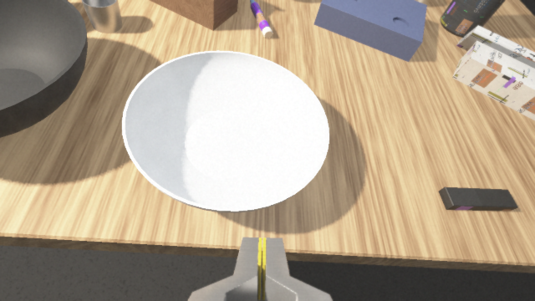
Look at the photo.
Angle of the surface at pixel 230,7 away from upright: 0 deg
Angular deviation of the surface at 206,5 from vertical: 0 deg
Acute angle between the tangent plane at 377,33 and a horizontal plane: 90 deg
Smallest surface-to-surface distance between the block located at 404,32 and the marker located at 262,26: 77 mm
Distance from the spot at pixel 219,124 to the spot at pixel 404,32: 296 mm
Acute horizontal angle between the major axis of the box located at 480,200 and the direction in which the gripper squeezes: 4 deg
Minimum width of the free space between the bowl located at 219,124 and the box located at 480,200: 135 mm
